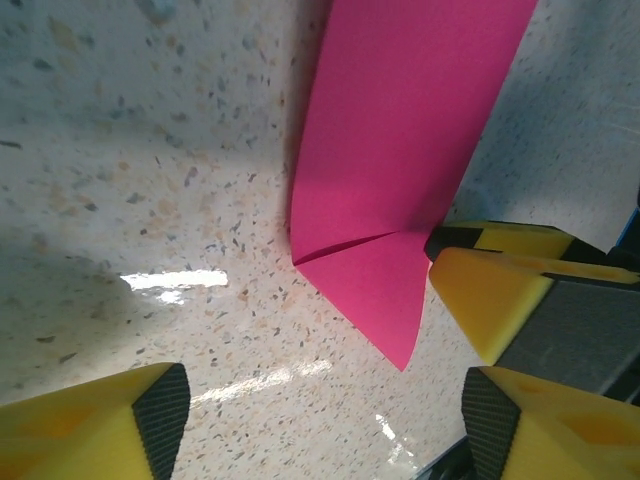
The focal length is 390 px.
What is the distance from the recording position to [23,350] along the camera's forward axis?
85 mm

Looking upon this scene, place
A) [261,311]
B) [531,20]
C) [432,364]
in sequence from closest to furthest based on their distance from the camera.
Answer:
[261,311]
[531,20]
[432,364]

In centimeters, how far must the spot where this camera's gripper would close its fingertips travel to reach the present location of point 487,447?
3.7

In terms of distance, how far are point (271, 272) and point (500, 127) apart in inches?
5.25

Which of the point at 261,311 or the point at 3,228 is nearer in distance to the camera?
the point at 3,228

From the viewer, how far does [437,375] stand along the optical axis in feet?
0.898

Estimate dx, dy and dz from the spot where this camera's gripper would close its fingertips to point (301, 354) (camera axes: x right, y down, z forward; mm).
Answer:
(-9, 11, 61)

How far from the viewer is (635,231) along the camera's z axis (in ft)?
1.828

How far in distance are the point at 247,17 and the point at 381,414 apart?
222 mm

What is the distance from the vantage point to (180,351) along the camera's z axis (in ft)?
0.373

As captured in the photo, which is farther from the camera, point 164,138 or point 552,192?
point 552,192

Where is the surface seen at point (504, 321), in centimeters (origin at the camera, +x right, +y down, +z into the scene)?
(5.9, 2.6, 12.4)

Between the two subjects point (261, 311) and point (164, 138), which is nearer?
point (164, 138)

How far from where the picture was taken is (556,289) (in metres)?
0.117

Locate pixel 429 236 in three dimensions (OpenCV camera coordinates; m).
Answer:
(0.051, -0.001, 0.180)

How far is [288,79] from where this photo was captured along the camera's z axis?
10.0 centimetres

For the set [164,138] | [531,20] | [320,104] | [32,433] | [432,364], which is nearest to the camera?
[32,433]

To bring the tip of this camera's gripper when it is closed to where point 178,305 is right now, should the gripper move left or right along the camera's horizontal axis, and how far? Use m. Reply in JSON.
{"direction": "left", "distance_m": 0.040}

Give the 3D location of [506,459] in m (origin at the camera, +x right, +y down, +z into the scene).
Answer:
(0.035, 0.041, 0.072)

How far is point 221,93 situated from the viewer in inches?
3.55

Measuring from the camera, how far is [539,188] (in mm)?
251

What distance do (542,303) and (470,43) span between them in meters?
0.093

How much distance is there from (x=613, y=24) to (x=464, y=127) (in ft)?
0.476

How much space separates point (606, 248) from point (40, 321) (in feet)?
1.982

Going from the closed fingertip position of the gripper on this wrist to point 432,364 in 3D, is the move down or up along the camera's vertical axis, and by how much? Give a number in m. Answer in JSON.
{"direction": "down", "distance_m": 0.048}

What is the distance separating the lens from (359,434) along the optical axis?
0.226 meters
